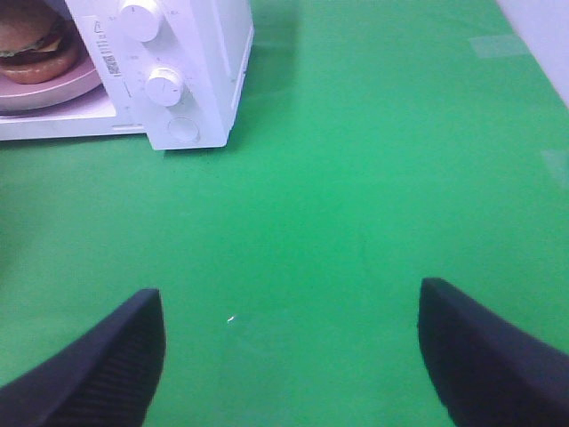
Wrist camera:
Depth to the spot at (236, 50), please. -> 59.9 centimeters
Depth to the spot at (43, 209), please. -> 52.3 centimeters
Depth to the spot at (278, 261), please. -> 43.8 centimeters
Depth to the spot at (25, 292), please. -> 44.7 centimeters
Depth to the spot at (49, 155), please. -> 58.9 centimeters
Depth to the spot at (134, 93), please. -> 48.9 centimeters
